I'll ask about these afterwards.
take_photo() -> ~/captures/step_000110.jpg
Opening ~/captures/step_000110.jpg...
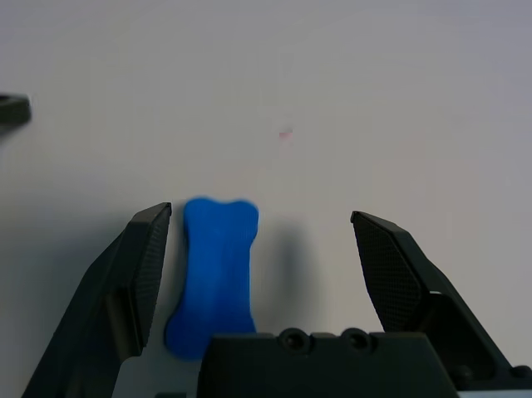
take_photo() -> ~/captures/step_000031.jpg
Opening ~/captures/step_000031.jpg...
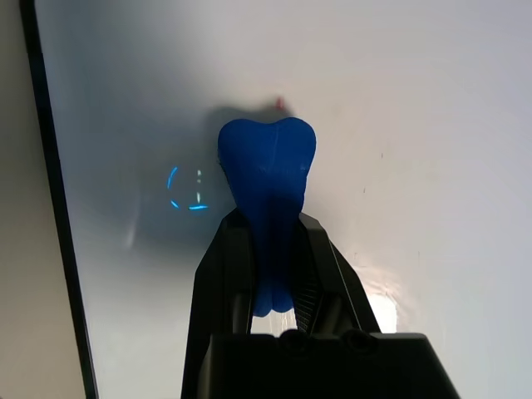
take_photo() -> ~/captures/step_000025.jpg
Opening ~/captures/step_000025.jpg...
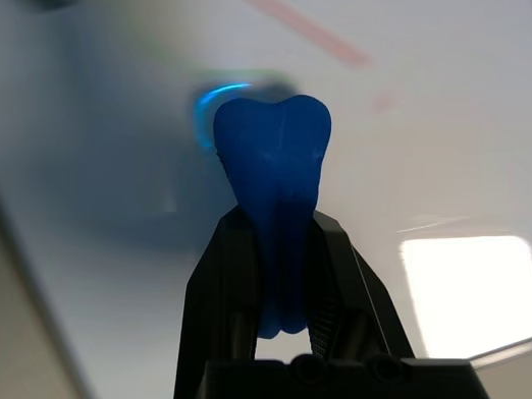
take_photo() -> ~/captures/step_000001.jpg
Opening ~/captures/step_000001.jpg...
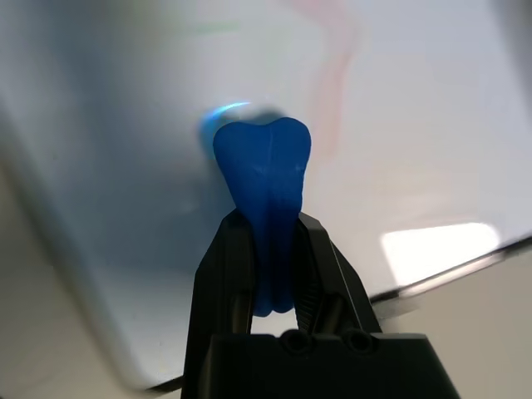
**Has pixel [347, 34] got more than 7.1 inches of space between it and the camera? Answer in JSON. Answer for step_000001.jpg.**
{"estimate": false}

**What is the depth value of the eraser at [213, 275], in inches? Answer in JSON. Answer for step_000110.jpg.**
{"estimate_in": 5.6}

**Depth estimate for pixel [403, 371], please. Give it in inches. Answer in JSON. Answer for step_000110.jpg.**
{"estimate_in": 2.4}

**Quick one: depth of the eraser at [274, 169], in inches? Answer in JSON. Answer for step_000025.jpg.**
{"estimate_in": 4.6}

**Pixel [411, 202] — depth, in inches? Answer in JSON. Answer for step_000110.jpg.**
{"estimate_in": 7.3}

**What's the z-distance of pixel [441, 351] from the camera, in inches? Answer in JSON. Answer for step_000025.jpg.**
{"estimate_in": 7.3}

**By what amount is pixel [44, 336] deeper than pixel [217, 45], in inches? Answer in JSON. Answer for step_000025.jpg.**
{"estimate_in": 1.0}

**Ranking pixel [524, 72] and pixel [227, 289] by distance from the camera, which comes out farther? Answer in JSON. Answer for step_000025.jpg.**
{"estimate": "pixel [524, 72]"}

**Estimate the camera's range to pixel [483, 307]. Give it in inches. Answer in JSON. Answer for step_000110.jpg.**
{"estimate_in": 6.8}

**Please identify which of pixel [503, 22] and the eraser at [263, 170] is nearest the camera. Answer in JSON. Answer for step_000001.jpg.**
{"estimate": "eraser at [263, 170]"}

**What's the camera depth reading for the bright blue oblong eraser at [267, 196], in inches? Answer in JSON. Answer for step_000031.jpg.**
{"estimate_in": 4.7}

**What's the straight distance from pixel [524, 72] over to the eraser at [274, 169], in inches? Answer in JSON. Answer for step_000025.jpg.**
{"estimate_in": 4.7}

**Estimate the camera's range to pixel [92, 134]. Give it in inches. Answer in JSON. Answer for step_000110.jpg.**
{"estimate_in": 6.4}

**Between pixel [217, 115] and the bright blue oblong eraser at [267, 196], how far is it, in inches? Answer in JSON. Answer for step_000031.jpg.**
{"estimate_in": 1.6}

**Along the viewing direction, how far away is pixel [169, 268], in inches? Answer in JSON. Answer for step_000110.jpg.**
{"estimate_in": 6.0}

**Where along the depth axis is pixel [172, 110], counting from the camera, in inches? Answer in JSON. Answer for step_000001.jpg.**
{"estimate_in": 5.6}

